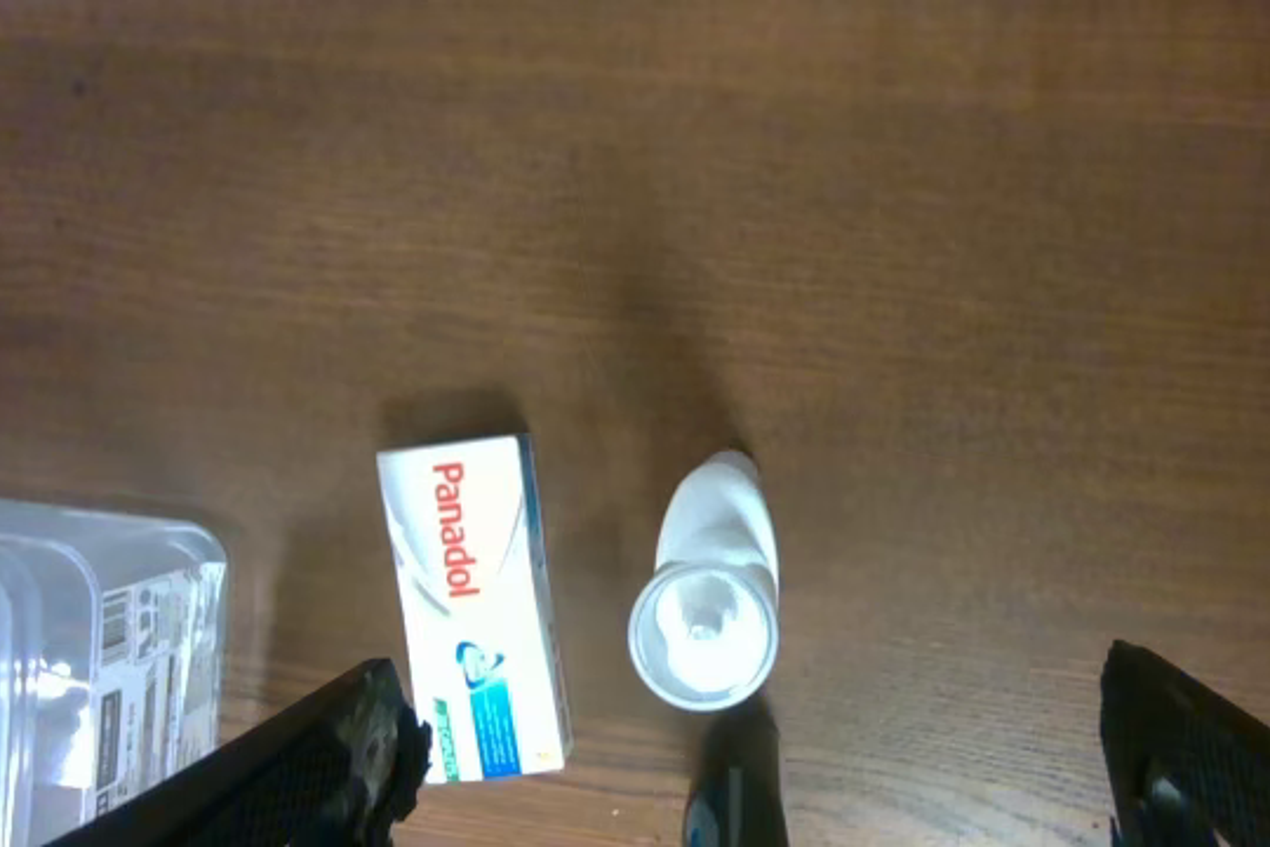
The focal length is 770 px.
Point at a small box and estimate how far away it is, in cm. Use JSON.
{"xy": [459, 485], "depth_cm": 26.8}
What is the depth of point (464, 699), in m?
0.269
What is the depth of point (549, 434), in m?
0.294
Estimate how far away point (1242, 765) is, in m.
0.068
